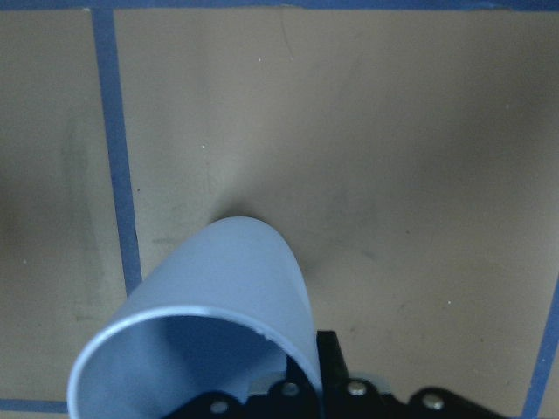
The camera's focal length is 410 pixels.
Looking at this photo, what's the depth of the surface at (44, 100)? The surface at (44, 100) sits about 20 cm away.
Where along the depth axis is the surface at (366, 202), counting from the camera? Maybe 21 cm.
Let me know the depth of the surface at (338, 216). Roughly 21 cm from the viewpoint.
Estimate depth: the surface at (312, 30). Depth: 18 cm.
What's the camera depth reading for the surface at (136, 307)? It's roughly 13 cm from the lens.
